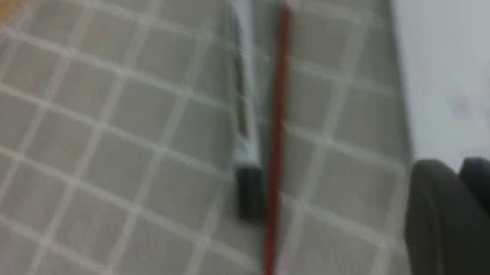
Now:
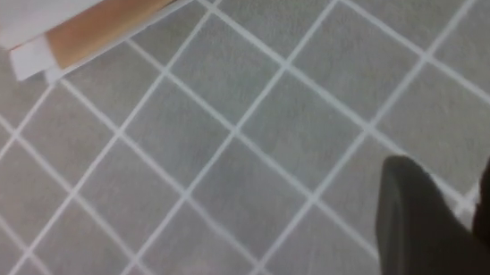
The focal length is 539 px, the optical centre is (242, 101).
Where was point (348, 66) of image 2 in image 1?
[102, 35]
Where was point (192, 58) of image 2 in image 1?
[6, 65]
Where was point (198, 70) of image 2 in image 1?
[12, 71]
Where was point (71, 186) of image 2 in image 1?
out of view
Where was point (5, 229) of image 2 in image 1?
out of view
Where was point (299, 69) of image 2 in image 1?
[73, 47]
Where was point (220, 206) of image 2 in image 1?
[39, 146]
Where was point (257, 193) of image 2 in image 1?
[61, 128]
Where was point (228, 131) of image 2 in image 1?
[36, 99]
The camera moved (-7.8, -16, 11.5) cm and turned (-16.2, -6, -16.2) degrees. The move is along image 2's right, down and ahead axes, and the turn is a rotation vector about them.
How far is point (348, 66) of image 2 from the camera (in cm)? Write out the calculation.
Same point in image 1: (102, 35)
Lens distortion: small
Without the rotation = (102, 35) rotated by (16.2, 6, 16.2) degrees = (199, -157)
Disparity in y = -157 − 66 = -223 px
Pixels from centre = -157 − 101 = -258 px
Depth = (focal length × move down − pixels from centre × move ahead) / disparity = (539 × (-16) − (-258) × 11.5) / (-223) = (-8624 − (-2967)) / (-223) = -5657 / (-223) = 25.4 cm
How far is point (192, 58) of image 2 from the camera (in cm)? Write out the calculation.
Same point in image 1: (6, 65)
Lens distortion: small
Without the rotation = (6, 65) rotated by (16.2, 6, 16.2) degrees = (97, -150)
Disparity in y = -150 − 58 = -208 px
Pixels from centre = -150 − 101 = -251 px
Depth = (focal length × move down − pixels from centre × move ahead) / disparity = (539 × (-16) − (-251) × 11.5) / (-208) = (-8624 − (-2886.5)) / (-208) = -5737.5 / (-208) = 27.6 cm
